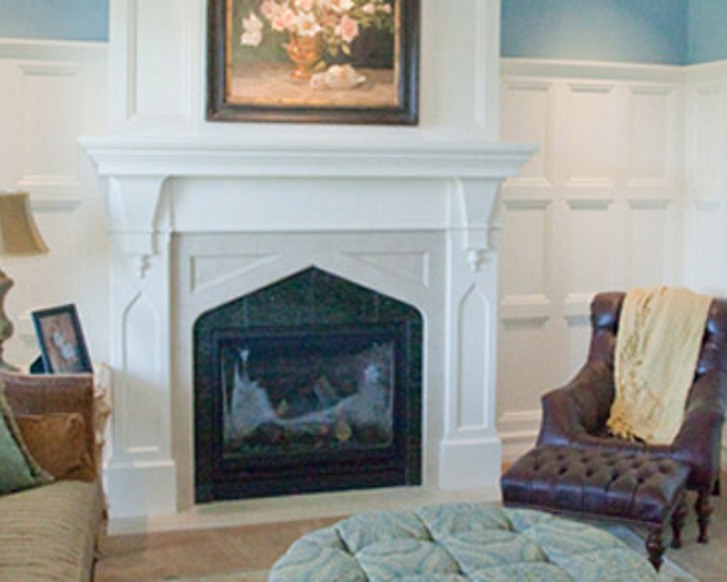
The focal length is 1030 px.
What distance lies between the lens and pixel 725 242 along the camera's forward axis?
493 cm

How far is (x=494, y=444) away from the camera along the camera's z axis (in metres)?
4.70

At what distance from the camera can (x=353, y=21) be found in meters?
4.30

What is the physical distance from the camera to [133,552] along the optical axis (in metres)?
3.90

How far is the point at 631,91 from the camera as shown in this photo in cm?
510

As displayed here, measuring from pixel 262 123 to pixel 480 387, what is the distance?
1529 mm

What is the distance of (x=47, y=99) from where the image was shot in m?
4.28

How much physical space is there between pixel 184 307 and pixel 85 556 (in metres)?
1.56

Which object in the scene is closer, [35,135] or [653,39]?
[35,135]

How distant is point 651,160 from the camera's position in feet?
17.0

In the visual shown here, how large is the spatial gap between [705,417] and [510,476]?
0.87 m

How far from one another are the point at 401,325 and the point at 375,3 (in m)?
1.39

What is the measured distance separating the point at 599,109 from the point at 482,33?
883 millimetres

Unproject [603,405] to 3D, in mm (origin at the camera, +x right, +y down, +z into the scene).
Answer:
(1045, 501, 4611)

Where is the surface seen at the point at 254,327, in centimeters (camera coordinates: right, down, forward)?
(-46, 15, 437)

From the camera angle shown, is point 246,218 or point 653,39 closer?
point 246,218

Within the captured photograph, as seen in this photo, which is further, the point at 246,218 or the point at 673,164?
the point at 673,164

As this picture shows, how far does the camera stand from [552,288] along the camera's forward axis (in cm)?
508

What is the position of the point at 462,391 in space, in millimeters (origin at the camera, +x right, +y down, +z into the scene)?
(435, 446, 4643)

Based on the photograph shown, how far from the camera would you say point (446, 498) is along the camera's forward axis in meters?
4.56

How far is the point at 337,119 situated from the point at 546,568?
7.40 feet
